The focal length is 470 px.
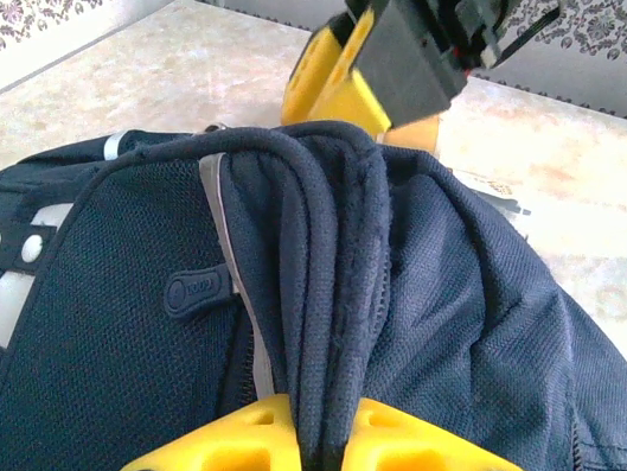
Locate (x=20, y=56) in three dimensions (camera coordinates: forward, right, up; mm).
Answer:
(553, -344, 210)

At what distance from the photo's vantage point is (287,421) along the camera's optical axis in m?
0.079

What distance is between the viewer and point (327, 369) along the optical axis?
78 millimetres

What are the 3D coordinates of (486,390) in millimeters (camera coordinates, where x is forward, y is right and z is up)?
(106, 40, -36)

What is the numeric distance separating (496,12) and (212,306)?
0.228 m

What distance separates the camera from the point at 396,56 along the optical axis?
0.219m

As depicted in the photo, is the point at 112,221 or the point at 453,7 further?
the point at 453,7

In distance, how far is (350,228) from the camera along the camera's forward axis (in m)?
0.091

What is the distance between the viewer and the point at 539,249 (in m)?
0.416

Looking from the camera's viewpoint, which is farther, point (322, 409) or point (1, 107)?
point (1, 107)

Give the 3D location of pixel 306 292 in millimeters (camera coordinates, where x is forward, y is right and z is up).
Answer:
(86, -1, -11)

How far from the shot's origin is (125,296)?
0.143 meters

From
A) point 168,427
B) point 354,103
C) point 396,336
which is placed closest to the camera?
point 396,336

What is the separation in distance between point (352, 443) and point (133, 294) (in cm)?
9.5

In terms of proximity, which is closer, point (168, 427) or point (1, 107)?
point (168, 427)

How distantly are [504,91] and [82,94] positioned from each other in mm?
522

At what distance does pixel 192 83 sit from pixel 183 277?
1.614 ft

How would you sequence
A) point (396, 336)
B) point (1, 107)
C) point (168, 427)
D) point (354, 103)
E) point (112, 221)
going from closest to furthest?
point (396, 336)
point (168, 427)
point (112, 221)
point (354, 103)
point (1, 107)

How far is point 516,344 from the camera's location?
110 millimetres

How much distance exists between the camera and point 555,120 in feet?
1.872

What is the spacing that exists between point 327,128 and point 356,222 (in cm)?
3.1

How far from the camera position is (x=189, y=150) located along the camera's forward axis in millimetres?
140

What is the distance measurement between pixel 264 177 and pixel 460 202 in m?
0.055
